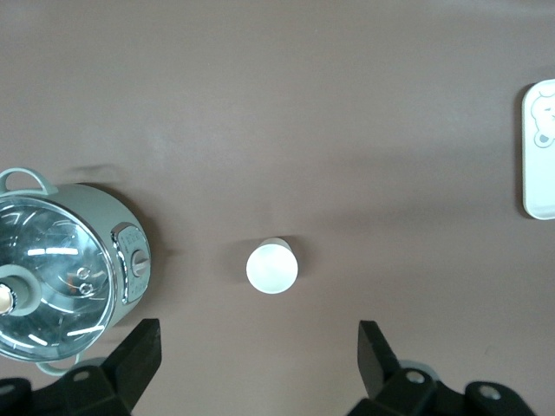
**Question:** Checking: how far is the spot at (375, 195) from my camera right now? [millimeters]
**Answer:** Approx. 562 millimetres

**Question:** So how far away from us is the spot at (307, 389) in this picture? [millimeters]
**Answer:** Approx. 628 millimetres

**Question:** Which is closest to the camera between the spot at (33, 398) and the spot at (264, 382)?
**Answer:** The spot at (33, 398)

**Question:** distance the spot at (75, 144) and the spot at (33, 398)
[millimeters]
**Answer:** Approx. 556 millimetres

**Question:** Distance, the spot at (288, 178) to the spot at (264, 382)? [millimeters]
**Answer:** Approx. 384 millimetres

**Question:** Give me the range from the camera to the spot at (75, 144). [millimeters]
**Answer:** Approx. 560 millimetres

